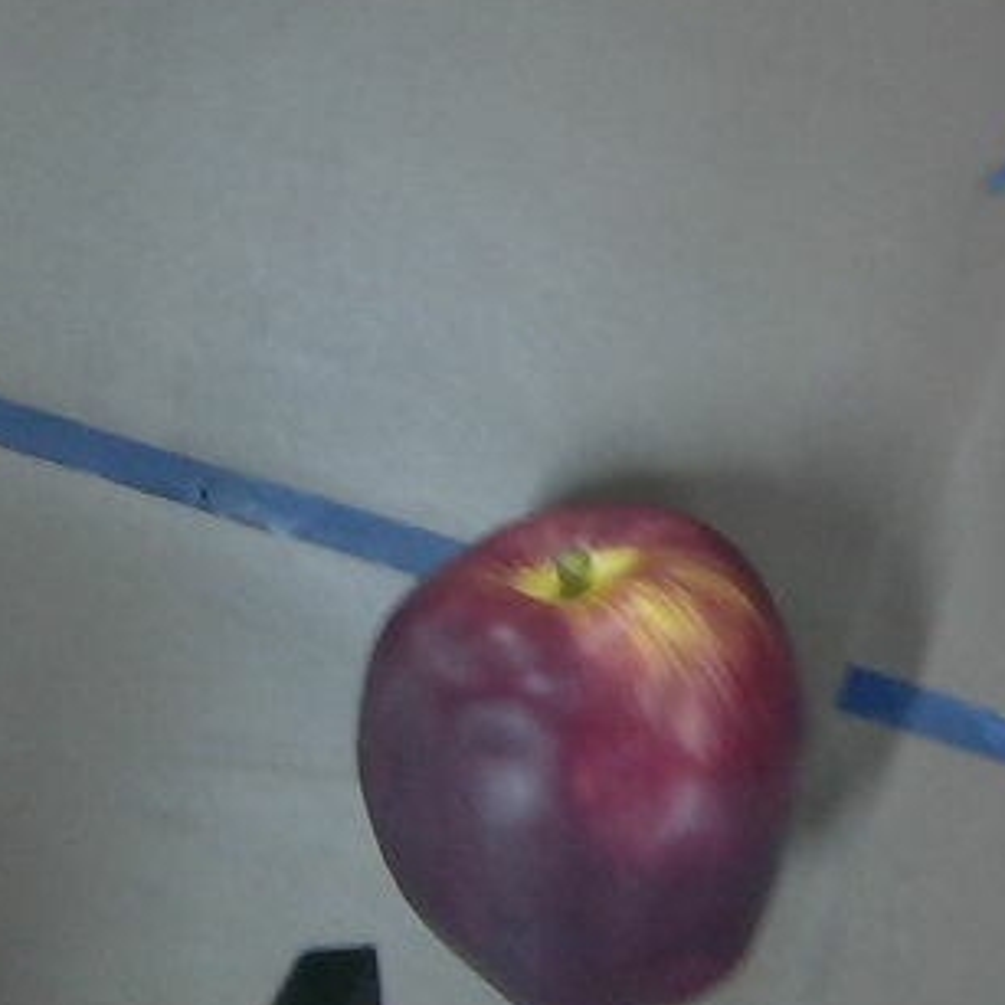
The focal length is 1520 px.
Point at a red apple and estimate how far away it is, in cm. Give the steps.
Pixel: (581, 721)
Edges: (371, 812), (799, 715)
Size in pixels = √((799 − 371)² + (812 − 715)²) = 439 px
Actual size ≈ 7.4 cm
Distance from the camera = focal length × actual size ÷ size in pixels = 1520 × 7.4 ÷ 439 = 25.6 cm
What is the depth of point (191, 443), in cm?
30.2
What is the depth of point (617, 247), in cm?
28.3
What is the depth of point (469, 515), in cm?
29.8
